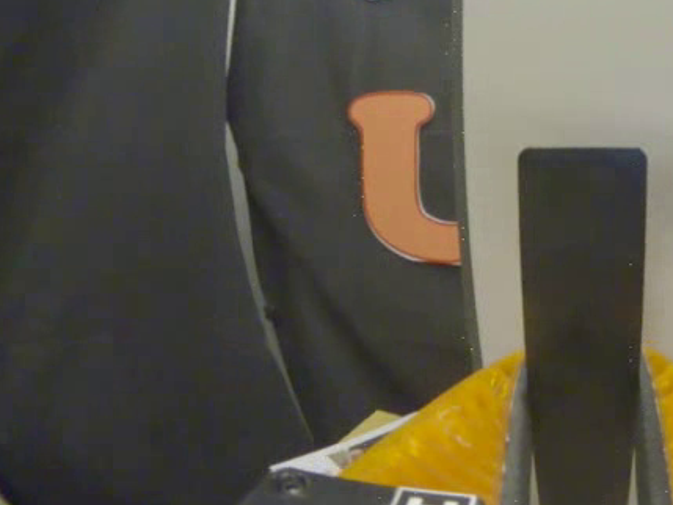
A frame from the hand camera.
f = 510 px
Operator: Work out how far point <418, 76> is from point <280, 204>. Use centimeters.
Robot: 41.6 cm
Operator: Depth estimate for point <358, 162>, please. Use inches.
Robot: 35.9 in
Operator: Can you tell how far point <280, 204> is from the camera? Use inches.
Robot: 41.2 in
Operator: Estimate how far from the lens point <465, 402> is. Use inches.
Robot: 4.8 in
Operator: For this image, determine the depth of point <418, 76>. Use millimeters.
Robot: 809 mm
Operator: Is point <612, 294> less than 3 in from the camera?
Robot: No
